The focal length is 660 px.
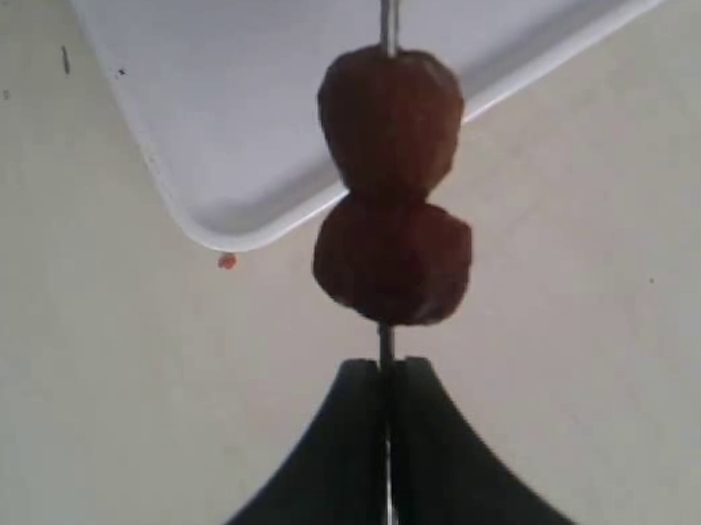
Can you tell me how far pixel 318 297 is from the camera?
0.813ft

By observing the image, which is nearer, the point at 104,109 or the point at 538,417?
the point at 538,417

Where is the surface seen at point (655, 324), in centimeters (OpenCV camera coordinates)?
(9.9, 2.0, 21.5)

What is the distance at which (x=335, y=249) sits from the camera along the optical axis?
101mm

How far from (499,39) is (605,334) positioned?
111mm

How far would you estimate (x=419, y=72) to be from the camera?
97 millimetres

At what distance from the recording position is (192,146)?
267 mm

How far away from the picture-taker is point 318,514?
0.237 ft

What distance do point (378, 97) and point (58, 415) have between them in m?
0.228

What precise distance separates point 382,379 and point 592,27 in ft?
0.566

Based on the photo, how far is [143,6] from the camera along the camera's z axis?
28.2cm

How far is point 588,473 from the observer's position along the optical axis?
0.707 ft

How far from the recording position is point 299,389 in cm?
24.5

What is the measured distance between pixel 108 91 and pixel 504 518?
0.263 m

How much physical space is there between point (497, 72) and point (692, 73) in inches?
2.54

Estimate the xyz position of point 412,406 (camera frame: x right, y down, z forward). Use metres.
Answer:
(0.009, 0.021, 0.097)

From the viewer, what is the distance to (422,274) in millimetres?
97

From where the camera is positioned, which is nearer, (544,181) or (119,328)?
(544,181)

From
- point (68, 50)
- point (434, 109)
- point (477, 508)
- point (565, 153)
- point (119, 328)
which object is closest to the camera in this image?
point (477, 508)

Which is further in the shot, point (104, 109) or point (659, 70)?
point (104, 109)

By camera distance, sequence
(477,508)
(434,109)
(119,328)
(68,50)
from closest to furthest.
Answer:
1. (477,508)
2. (434,109)
3. (119,328)
4. (68,50)

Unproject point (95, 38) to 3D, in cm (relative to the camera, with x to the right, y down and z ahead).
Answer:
(-10.8, -9.5, 28.3)

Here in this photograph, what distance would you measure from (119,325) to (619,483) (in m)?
0.190
